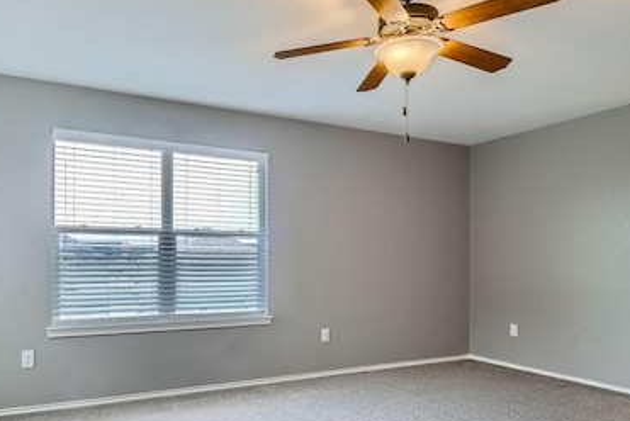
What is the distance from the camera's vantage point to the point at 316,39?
3181 mm

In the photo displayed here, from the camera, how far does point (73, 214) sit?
3.76 metres

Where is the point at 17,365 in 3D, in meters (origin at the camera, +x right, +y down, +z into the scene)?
(-2.12, 1.11, 3.45)

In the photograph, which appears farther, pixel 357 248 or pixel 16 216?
pixel 357 248

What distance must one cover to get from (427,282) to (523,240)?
105 cm

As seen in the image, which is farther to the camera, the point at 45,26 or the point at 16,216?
the point at 16,216

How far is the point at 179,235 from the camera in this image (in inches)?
165

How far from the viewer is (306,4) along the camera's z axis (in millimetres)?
2736

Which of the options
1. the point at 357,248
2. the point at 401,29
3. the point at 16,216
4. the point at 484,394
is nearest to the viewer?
the point at 401,29

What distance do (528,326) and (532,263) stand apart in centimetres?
63

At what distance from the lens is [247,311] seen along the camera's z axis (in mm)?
4474

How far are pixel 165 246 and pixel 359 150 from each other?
7.21 ft

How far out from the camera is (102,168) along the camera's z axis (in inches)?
154

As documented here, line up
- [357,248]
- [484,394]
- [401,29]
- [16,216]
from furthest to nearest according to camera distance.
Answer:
[357,248] → [484,394] → [16,216] → [401,29]

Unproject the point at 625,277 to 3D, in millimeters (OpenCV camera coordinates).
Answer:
(2628, 594, 4587)

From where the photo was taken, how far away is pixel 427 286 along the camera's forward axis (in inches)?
221

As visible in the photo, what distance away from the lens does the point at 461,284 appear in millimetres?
5895

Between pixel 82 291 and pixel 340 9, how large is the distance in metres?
2.67

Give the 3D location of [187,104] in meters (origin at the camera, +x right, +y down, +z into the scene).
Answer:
(-1.07, -0.87, 4.33)

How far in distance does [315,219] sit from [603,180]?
2.56 metres

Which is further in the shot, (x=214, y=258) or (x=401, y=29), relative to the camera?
(x=214, y=258)

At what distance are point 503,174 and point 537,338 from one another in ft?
5.70

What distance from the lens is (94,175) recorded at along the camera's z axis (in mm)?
3879
